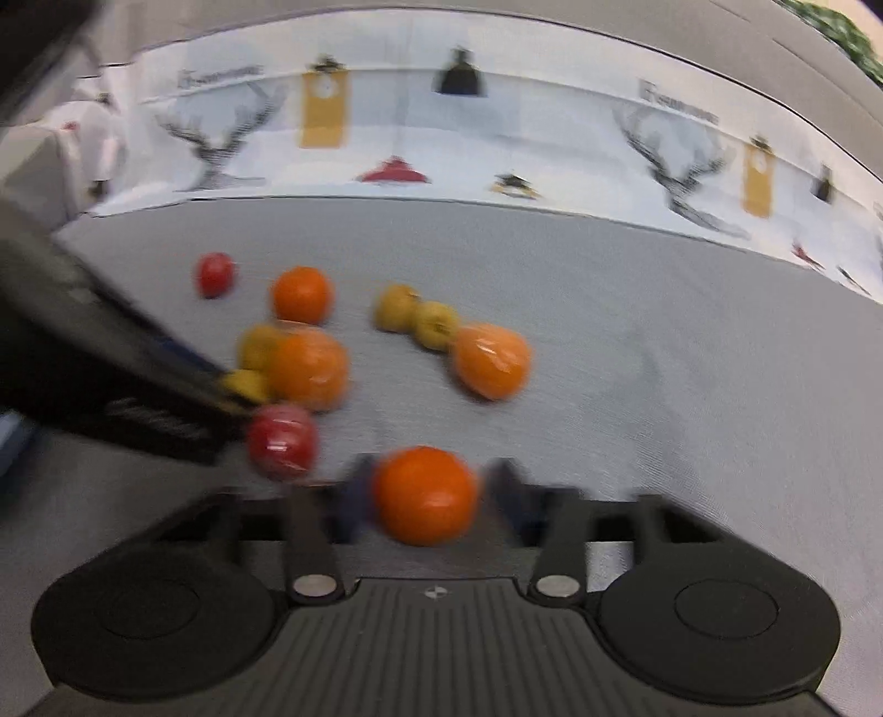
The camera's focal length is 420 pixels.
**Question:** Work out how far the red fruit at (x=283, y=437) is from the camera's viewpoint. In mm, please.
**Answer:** 152 mm

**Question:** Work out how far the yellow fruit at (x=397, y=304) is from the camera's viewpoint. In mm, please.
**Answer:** 227 mm

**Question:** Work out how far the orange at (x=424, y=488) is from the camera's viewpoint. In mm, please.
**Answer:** 134 mm

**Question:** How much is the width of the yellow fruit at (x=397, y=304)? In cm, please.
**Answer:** 2.3 cm

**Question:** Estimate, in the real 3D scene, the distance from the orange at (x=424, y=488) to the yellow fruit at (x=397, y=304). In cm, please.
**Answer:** 12.1 cm

